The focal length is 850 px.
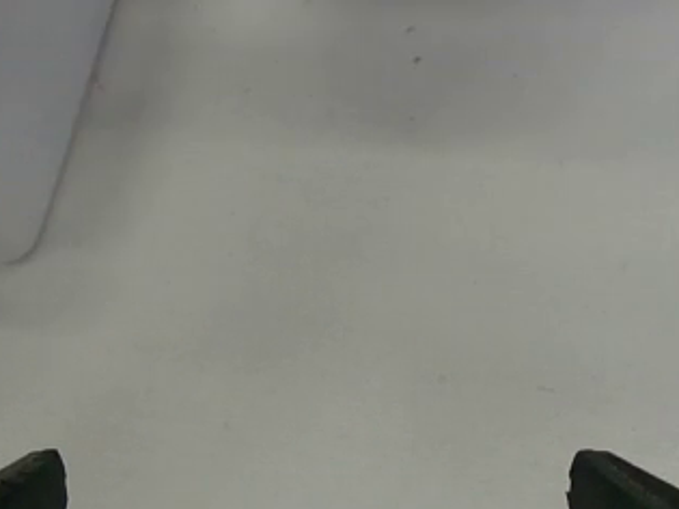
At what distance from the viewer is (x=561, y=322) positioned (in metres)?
0.50

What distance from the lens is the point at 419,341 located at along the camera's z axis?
0.52 meters

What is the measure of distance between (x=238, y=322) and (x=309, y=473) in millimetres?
116

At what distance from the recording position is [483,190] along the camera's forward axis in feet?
1.81

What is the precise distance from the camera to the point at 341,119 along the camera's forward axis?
0.61m

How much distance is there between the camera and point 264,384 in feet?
1.79

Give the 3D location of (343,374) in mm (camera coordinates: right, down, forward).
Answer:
(3, 76, 531)

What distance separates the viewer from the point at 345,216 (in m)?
0.57

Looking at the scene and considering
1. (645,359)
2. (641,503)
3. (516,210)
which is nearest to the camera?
(641,503)

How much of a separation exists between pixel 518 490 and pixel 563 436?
1.57 inches

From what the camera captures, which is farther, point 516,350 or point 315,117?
point 315,117

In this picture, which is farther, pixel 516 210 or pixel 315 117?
pixel 315 117

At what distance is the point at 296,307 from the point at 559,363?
0.17m

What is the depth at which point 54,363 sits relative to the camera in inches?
23.74

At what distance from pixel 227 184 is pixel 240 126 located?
0.154 feet

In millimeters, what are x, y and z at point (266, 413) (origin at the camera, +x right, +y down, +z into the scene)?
(-47, 102, 537)

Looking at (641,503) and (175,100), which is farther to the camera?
(175,100)

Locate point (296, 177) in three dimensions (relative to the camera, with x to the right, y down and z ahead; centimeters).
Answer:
(-3.0, -5.2, 59.9)

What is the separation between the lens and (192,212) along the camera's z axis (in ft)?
2.02

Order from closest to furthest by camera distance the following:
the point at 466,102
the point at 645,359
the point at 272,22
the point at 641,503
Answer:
the point at 641,503
the point at 645,359
the point at 466,102
the point at 272,22

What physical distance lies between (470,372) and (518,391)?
3.1 centimetres

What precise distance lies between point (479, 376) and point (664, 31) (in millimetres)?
250

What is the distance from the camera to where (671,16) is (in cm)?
55.6
